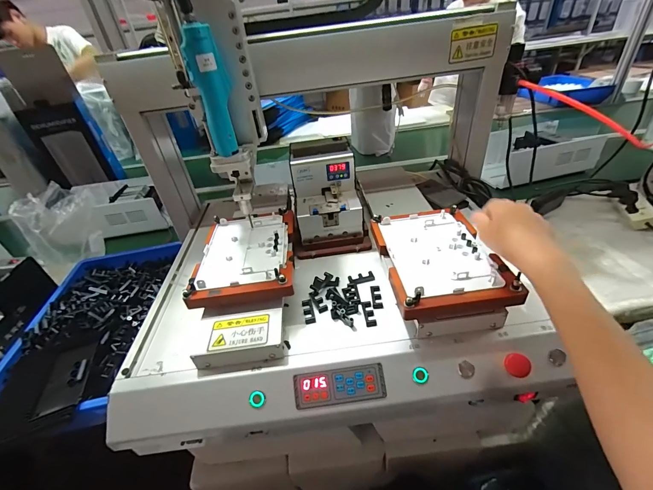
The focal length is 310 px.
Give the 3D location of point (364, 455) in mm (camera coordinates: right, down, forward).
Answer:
(76, 424, 614)

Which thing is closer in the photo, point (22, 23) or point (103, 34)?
point (103, 34)

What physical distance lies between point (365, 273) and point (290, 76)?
0.542 m

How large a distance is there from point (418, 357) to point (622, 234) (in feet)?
2.366

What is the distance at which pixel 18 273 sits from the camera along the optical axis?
0.710 m

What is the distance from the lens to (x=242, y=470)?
2.070ft

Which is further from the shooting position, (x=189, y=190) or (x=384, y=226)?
(x=189, y=190)

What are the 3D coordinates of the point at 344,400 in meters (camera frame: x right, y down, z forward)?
(0.023, 0.198, 0.390)

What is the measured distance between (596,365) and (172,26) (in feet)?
1.984

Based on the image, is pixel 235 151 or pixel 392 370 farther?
pixel 235 151

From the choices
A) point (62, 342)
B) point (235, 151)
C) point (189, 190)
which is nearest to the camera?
point (235, 151)

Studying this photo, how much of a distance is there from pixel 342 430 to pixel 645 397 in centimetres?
49.7

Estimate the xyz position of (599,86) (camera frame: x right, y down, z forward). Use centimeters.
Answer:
(135.2, -78.6, 151.1)

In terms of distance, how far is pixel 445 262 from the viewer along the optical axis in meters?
0.443

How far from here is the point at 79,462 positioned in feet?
2.510

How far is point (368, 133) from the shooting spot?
1325mm

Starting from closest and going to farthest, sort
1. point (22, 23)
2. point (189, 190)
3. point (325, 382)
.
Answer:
point (325, 382) < point (189, 190) < point (22, 23)

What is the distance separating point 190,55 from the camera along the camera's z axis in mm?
391

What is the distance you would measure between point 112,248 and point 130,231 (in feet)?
0.261

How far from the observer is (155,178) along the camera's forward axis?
0.638m

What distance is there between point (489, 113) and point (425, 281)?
42.2cm

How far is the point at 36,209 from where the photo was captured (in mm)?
759

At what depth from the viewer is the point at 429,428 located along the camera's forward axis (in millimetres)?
633
